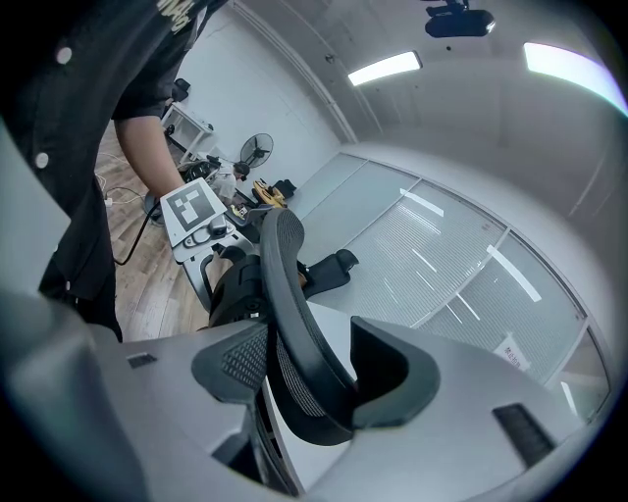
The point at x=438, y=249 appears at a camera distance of 1.03 meters.
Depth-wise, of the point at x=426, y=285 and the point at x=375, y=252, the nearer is the point at x=426, y=285.
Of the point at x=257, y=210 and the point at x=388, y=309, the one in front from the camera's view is the point at x=388, y=309.
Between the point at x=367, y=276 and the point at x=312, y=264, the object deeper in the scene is the point at x=312, y=264.
